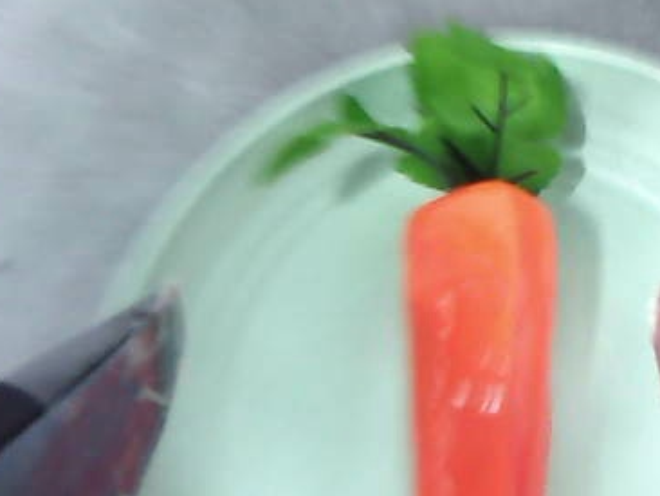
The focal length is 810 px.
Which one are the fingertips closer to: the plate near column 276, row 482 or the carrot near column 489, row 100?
The carrot.

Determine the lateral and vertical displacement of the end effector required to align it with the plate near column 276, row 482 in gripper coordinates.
Left: 3.7 cm, down: 8.5 cm.

